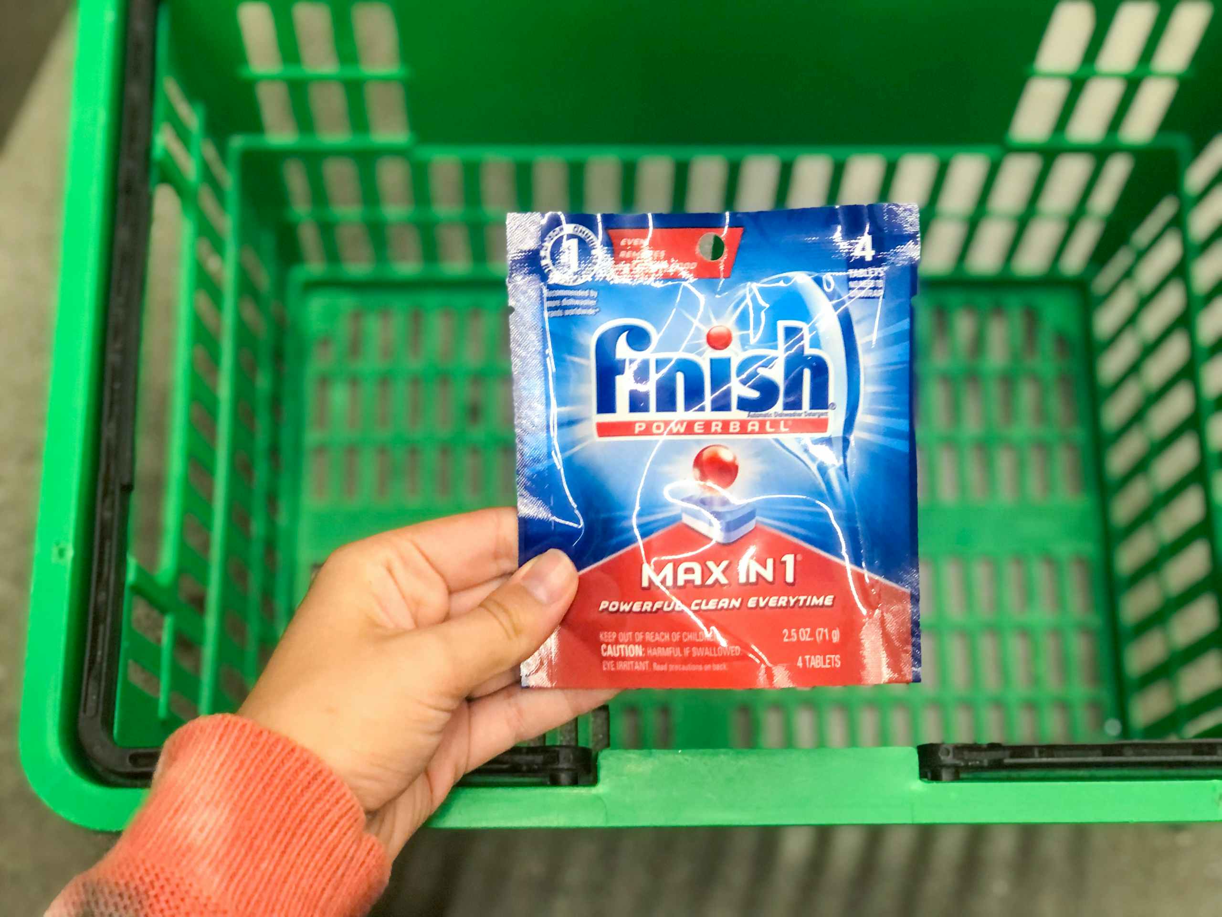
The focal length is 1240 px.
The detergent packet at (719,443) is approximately 12 cm in width.
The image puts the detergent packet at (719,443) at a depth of 37 cm.
